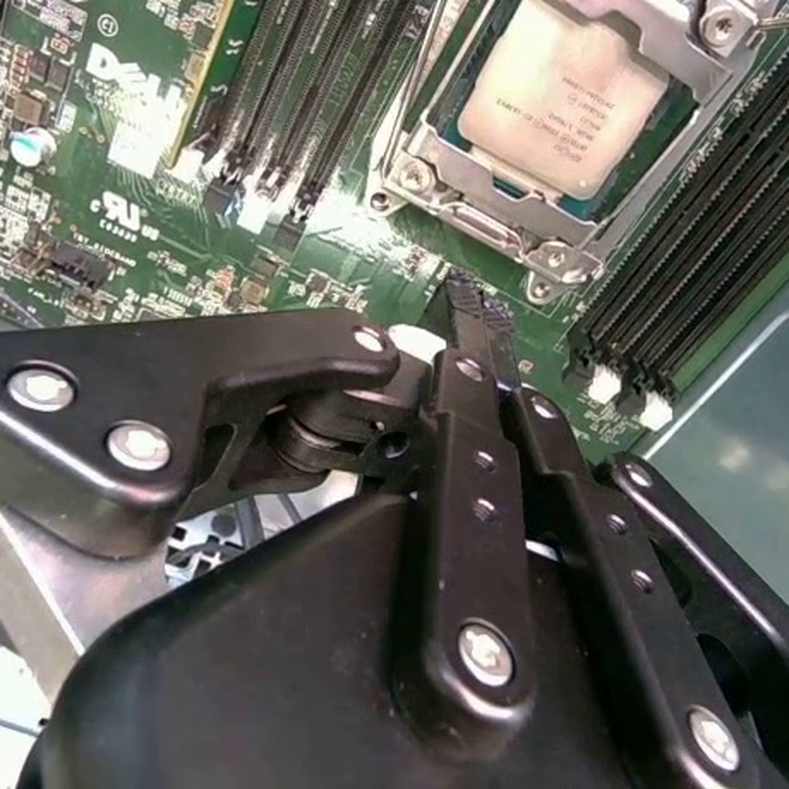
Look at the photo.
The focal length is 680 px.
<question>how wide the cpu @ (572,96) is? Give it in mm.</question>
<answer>~44mm.</answer>
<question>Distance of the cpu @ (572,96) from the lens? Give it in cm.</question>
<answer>~17.2cm.</answer>
